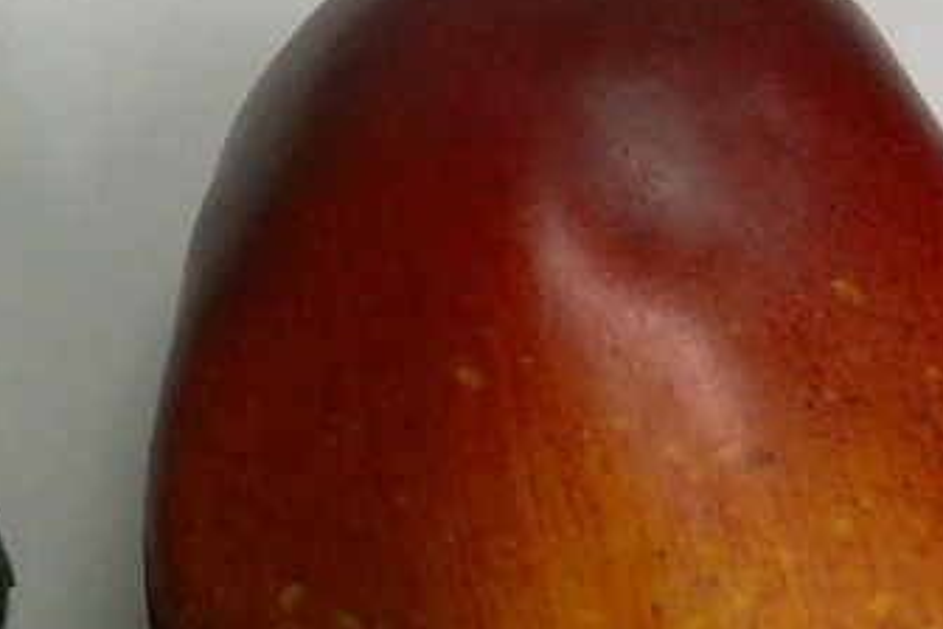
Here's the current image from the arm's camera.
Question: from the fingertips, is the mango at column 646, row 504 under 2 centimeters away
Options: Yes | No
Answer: No

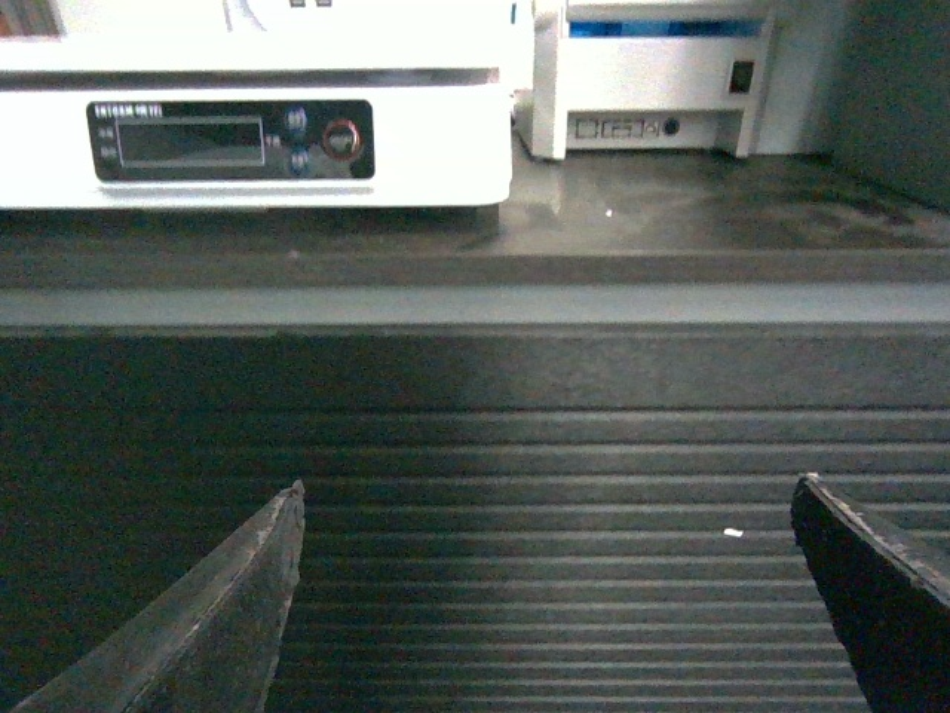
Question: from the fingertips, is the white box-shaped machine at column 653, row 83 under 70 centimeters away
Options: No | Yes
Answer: Yes

